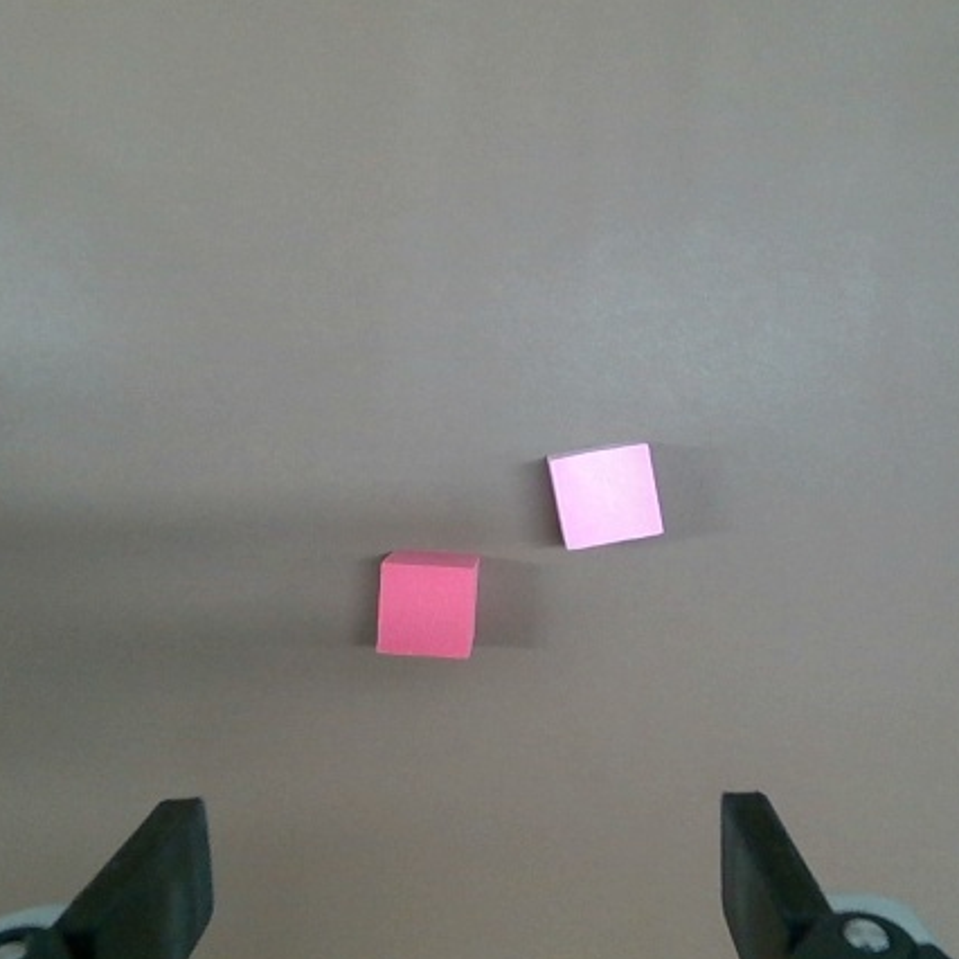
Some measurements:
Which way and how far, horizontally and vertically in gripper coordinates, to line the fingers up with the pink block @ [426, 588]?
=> It's 4.9 cm to the left and 4.9 cm down in the gripper's frame.
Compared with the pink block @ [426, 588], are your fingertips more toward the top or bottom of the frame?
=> The fingertips are closer to the bottom edge than the pink block @ [426, 588].
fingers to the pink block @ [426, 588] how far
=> 39.9 cm, roughly.
